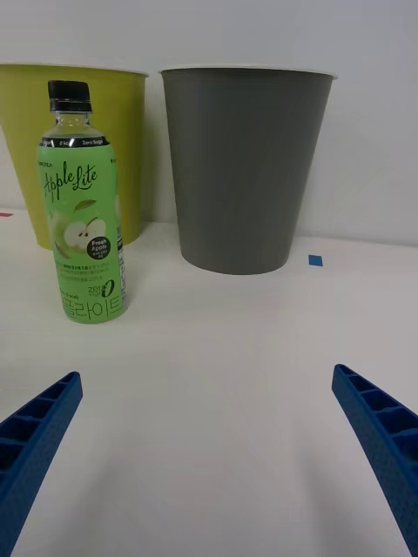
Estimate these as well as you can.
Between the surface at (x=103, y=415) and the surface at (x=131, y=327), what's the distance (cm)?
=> It comes to 10.6 centimetres.
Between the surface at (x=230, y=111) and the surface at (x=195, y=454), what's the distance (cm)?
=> It comes to 30.8 centimetres.
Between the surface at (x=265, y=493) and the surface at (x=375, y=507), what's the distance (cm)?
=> It comes to 6.1 centimetres.
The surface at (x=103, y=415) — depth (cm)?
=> Somewhere near 23.8 centimetres.
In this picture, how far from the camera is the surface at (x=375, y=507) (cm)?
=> 18.9 centimetres.
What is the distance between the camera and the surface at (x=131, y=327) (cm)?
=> Roughly 33.1 centimetres.
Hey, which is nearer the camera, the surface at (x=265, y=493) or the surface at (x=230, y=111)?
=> The surface at (x=265, y=493) is nearer.
